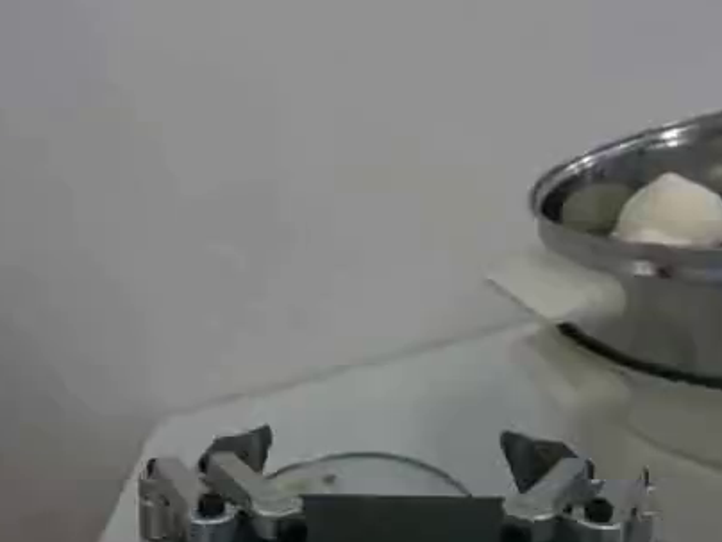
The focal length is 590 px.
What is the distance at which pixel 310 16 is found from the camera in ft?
1.91

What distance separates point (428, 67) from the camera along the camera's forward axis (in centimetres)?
60.0

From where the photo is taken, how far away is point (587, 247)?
31.8cm

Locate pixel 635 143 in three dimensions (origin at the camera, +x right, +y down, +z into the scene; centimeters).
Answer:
(21.6, -9.9, 46.7)

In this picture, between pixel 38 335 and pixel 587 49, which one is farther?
pixel 38 335

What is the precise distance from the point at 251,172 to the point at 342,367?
254 millimetres

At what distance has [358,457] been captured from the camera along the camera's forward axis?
54.9 cm

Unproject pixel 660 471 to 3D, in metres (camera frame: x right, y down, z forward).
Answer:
(0.177, 0.118, 0.343)

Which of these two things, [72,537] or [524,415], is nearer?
[524,415]

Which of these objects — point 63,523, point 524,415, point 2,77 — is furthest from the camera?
point 63,523

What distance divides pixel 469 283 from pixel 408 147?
0.17 metres

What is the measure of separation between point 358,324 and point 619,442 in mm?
370

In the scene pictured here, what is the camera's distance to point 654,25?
0.59 m

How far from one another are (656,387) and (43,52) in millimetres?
612

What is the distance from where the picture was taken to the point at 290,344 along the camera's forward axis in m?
0.70

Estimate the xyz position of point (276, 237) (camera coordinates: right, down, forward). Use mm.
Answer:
(-94, -37, 657)

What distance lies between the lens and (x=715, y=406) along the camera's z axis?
295mm

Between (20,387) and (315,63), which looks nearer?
(315,63)

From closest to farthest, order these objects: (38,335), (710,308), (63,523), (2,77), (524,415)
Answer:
1. (710,308)
2. (524,415)
3. (2,77)
4. (38,335)
5. (63,523)

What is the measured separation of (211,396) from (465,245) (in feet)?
1.18

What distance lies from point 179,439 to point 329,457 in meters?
0.21

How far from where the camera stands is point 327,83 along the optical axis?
60.3cm

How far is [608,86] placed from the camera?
609mm
